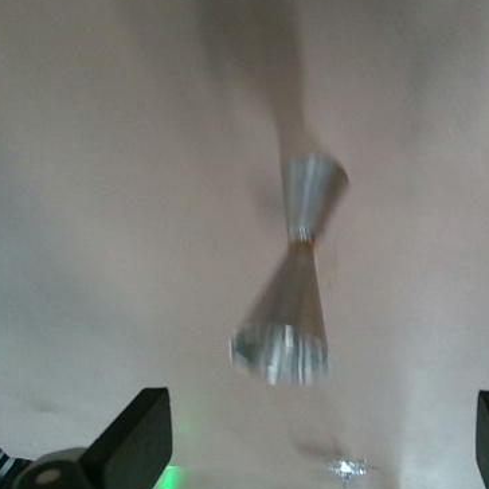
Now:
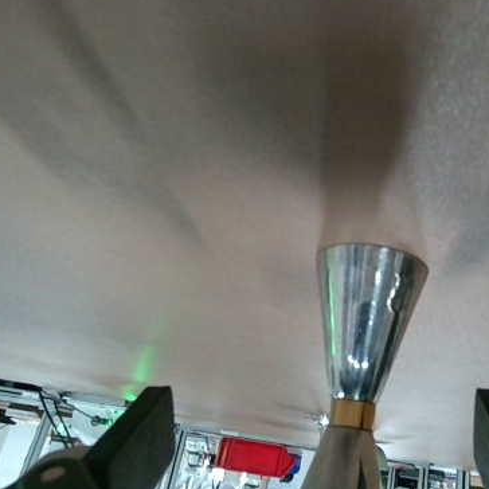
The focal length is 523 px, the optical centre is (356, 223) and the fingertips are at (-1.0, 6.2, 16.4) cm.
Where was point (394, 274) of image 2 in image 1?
[318, 193]
